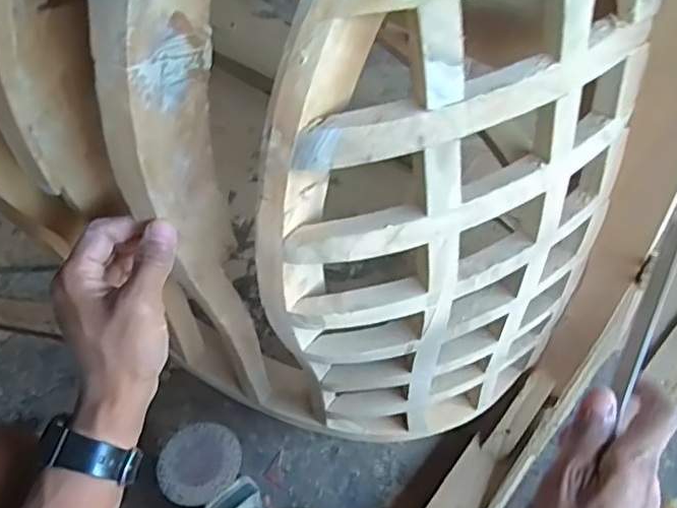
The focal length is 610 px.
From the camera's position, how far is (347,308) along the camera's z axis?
1.421ft

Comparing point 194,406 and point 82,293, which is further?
point 194,406

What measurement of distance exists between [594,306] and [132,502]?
0.59 meters

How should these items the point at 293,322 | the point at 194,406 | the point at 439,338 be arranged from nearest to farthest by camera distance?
the point at 293,322, the point at 439,338, the point at 194,406

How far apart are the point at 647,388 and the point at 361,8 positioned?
0.29 m

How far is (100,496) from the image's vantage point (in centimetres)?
36.5

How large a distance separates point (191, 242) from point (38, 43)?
0.506 ft

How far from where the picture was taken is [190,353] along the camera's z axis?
0.66 m

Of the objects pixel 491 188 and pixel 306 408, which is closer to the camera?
pixel 491 188

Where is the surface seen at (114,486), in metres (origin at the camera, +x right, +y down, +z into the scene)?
(-0.137, 0.142, 0.371)

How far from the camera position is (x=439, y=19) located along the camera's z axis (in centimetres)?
30.6

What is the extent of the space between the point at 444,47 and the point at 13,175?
0.34 meters

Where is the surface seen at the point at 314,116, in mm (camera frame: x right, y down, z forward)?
(-13, -75, 332)

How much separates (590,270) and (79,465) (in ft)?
1.48

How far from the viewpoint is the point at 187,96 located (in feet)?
1.19

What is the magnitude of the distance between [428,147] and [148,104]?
160mm

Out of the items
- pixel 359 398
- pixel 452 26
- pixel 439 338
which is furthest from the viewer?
pixel 359 398

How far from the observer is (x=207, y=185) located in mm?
414

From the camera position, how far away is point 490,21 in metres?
0.47

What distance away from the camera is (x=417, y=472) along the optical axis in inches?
30.80

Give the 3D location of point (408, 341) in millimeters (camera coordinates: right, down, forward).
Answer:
(57, 72, 497)

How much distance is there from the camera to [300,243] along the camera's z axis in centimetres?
37.8

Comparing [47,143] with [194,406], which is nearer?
[47,143]
